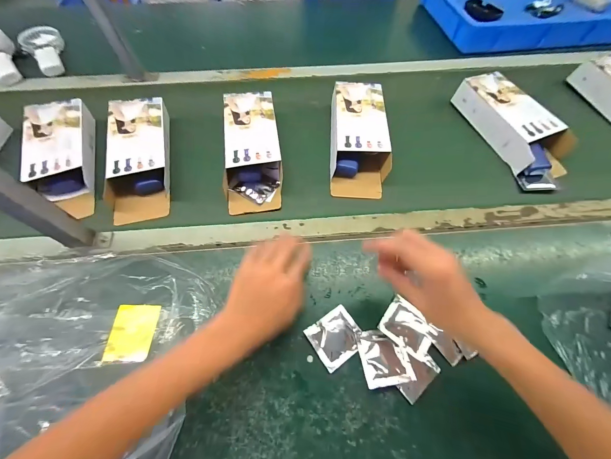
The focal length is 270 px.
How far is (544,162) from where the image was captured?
497 millimetres

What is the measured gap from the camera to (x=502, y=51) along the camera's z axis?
2.209 feet

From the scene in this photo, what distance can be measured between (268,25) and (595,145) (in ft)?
5.618

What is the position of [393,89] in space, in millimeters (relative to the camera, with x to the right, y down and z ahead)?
(213, -339, 653)

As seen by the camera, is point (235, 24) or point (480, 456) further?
point (235, 24)

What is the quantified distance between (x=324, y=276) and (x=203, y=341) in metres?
0.198

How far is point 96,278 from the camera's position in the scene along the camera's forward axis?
1.299ft

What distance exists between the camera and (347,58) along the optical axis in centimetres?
163.8

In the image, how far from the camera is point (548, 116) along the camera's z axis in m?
0.508

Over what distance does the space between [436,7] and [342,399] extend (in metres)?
0.990

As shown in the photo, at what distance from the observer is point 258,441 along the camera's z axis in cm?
32.6

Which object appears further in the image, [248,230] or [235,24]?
[235,24]

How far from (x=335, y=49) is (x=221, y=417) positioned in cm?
185.8

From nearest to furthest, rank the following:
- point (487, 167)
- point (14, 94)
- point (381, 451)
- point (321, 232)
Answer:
1. point (381, 451)
2. point (321, 232)
3. point (487, 167)
4. point (14, 94)

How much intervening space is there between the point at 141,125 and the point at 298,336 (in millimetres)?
472

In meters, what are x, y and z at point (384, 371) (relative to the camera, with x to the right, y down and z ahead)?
(0.103, 0.184, 0.350)

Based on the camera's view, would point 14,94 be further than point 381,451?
Yes

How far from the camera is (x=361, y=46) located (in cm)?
157.7

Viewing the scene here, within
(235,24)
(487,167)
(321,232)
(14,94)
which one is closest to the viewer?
(321,232)

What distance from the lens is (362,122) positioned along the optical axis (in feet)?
1.682

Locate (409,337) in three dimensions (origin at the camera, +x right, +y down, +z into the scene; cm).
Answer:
(14.6, 15.0, 37.7)

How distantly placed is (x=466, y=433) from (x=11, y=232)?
0.856 meters

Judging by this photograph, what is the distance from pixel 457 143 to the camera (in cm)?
59.3
